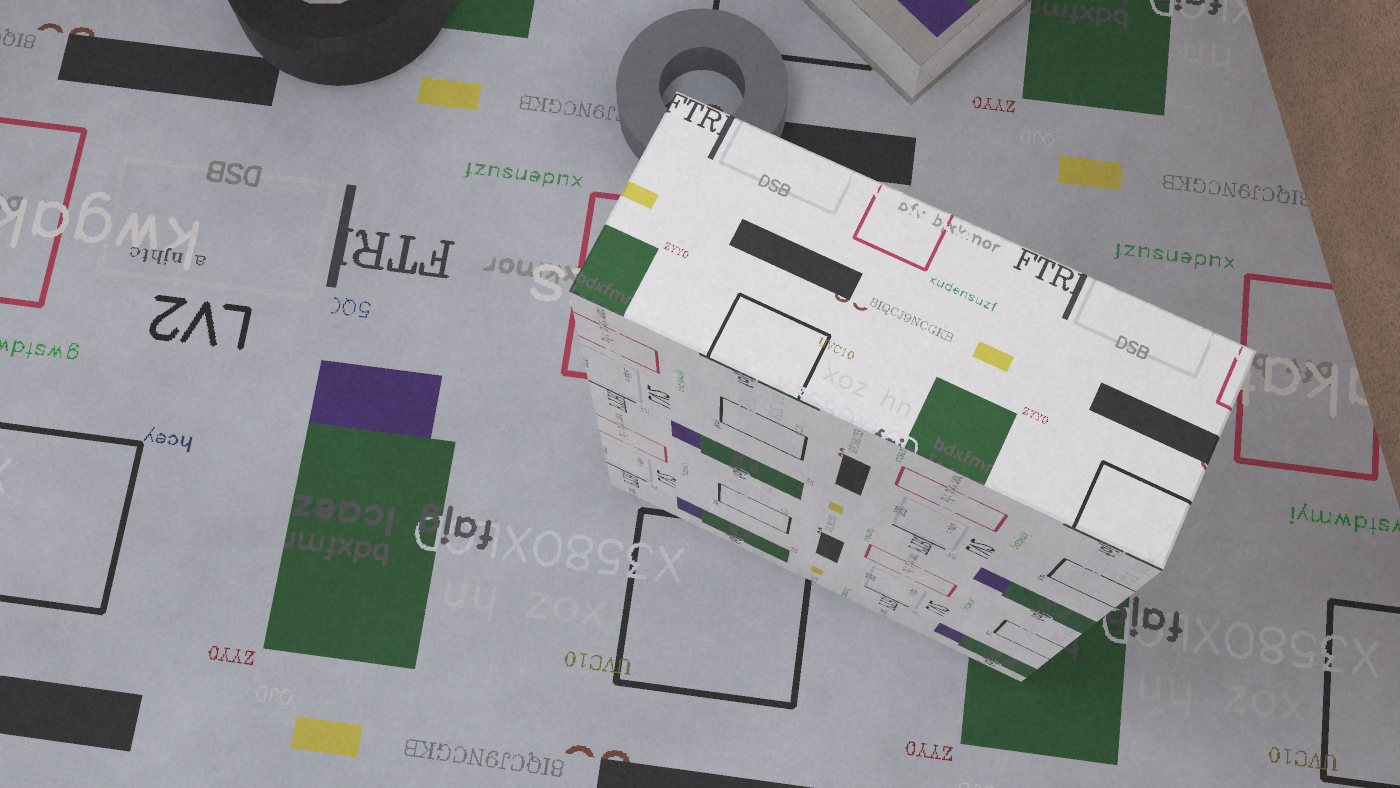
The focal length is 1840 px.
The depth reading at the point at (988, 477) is 44.4 centimeters.
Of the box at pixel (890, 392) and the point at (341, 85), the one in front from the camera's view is the box at pixel (890, 392).
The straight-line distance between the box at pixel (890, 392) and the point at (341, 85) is 33.0 centimeters.
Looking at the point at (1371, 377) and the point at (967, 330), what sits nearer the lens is the point at (967, 330).
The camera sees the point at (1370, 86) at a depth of 61.6 centimeters.
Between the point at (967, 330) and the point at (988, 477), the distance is 3.7 centimeters.
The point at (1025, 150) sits 69.4 centimeters from the camera.
